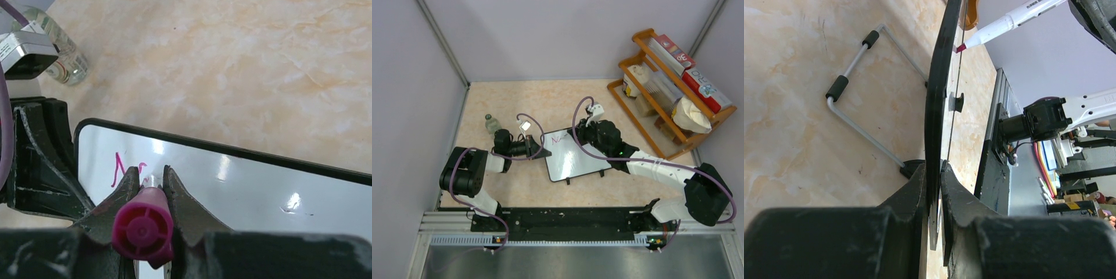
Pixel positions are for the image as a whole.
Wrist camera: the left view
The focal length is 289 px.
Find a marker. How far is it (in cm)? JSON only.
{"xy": [141, 231], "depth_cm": 7.2}
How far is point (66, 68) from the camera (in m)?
0.451
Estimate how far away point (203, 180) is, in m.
0.201
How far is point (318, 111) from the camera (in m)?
0.323
